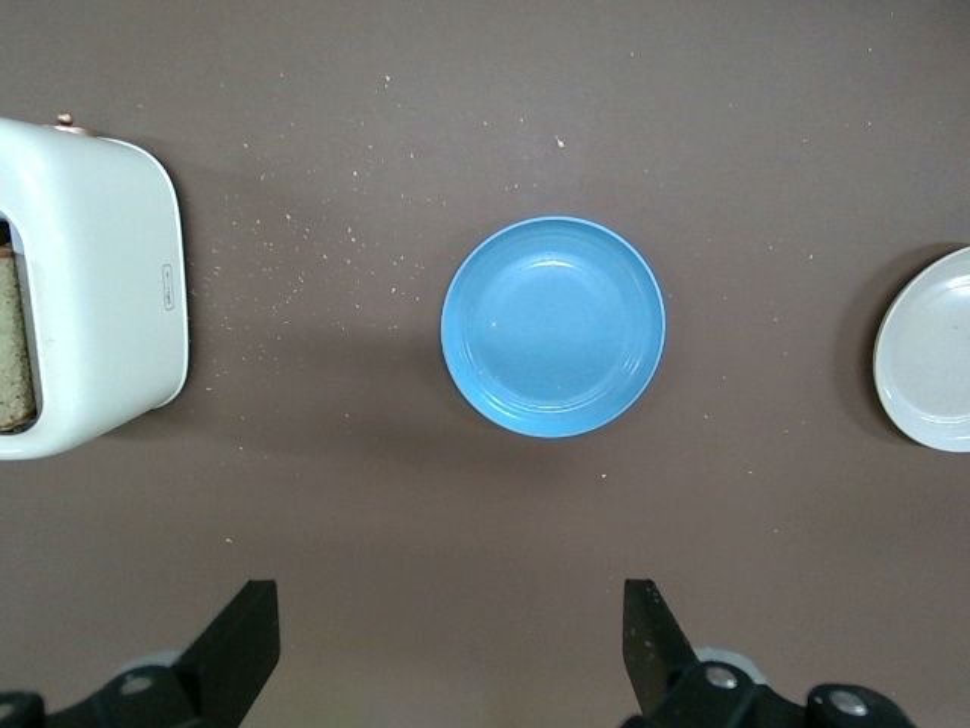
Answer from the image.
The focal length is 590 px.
If the gripper shifted slightly right, as seen from its camera, would its distance to the bread slice @ x=18, y=408 become larger or smaller?
Answer:
larger
Turned upside down, would this picture show the bread slice @ x=18, y=408 on the gripper's right?
Answer:
yes
